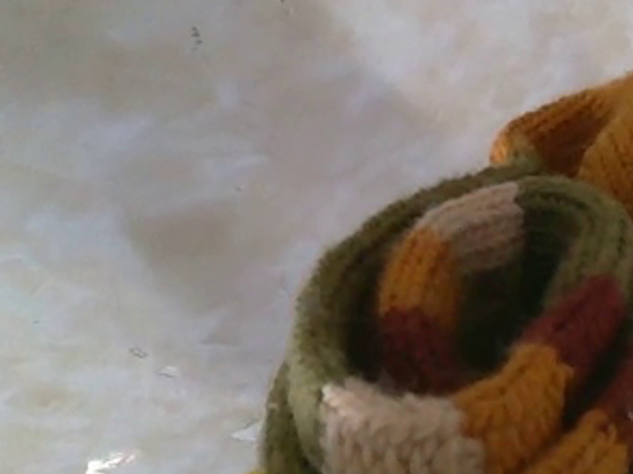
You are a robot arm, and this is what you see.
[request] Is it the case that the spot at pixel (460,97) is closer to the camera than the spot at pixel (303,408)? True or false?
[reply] false
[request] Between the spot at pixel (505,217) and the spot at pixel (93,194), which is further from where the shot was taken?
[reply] the spot at pixel (93,194)
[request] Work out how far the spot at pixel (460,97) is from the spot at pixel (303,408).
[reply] roughly 6.2in
